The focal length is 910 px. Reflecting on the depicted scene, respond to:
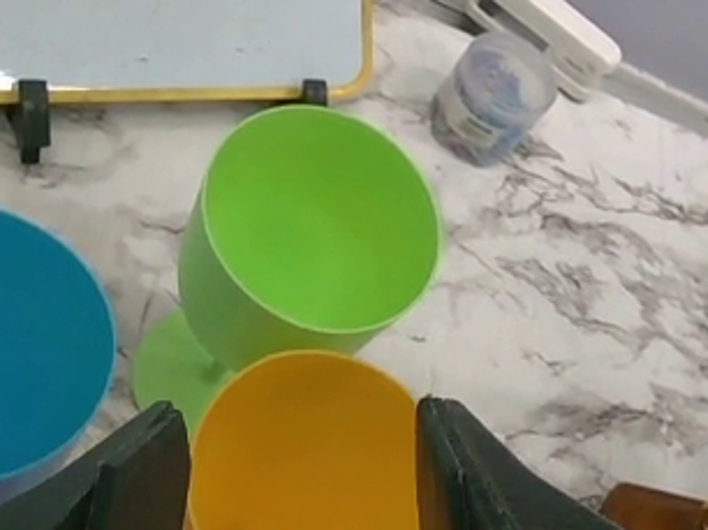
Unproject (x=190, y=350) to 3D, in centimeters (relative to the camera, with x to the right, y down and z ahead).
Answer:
(-7.8, 4.1, 43.1)

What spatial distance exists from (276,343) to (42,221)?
20.1 centimetres

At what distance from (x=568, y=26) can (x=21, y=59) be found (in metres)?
0.340

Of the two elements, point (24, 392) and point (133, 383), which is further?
point (133, 383)

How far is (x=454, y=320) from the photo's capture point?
49.9 centimetres

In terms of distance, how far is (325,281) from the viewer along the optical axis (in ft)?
1.167

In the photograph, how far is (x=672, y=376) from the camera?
1.773 ft

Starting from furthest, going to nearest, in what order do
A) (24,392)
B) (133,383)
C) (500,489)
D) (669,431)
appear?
(669,431)
(133,383)
(24,392)
(500,489)

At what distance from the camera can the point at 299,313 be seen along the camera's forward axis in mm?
362

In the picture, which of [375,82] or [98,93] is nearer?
[98,93]

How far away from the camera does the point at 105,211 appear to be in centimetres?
45.0

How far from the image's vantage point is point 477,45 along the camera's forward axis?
52.2cm

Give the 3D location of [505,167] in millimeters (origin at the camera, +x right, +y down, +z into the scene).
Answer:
(93, -60, 565)

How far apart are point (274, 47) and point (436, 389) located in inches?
7.86

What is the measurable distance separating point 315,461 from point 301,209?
0.100 metres

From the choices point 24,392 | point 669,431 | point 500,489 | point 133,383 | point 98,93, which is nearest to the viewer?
point 500,489

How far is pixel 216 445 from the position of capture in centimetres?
28.0

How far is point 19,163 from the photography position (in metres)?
0.444

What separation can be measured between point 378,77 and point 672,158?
0.219m

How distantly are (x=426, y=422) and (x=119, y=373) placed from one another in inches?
12.22

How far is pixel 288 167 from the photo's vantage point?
330mm

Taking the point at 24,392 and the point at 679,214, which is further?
the point at 679,214

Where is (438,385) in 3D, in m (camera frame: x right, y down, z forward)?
(0.044, 0.063, 0.476)
